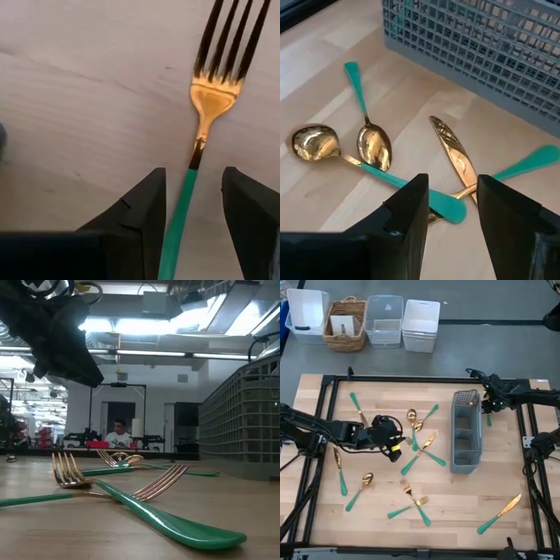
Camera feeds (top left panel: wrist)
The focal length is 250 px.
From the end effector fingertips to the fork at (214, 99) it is 4 centimeters.
